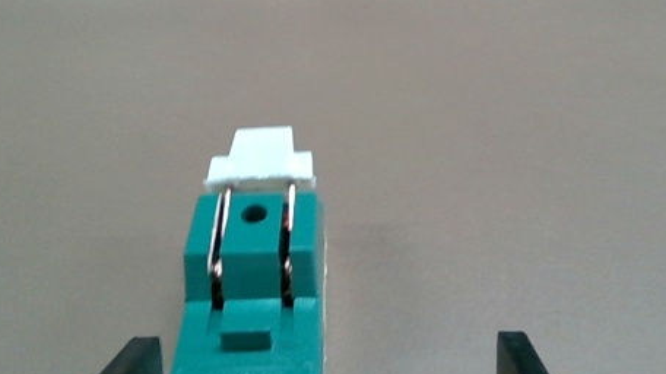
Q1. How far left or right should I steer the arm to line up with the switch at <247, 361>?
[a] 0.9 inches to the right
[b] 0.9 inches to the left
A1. b

